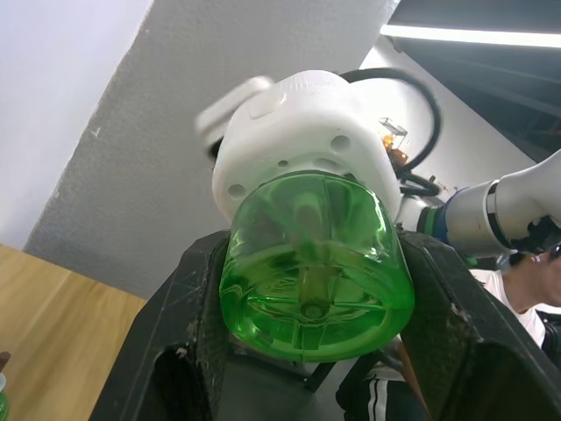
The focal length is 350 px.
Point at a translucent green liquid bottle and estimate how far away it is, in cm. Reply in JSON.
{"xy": [316, 288], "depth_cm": 7.3}
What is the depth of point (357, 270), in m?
0.070
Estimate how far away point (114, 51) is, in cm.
50.0
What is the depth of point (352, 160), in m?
0.100
